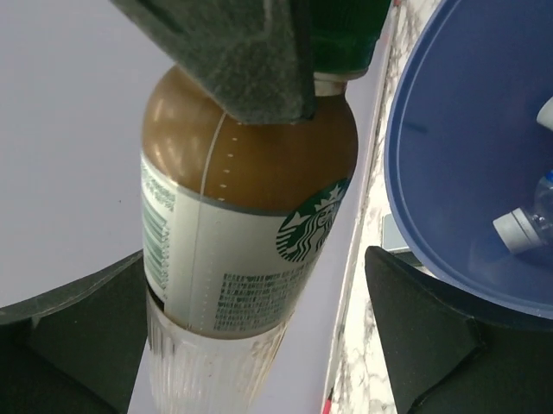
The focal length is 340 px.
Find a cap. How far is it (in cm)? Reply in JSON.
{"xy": [513, 226], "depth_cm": 25.1}
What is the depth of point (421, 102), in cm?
28.1
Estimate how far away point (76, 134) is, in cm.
58.6
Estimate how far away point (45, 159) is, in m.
0.568
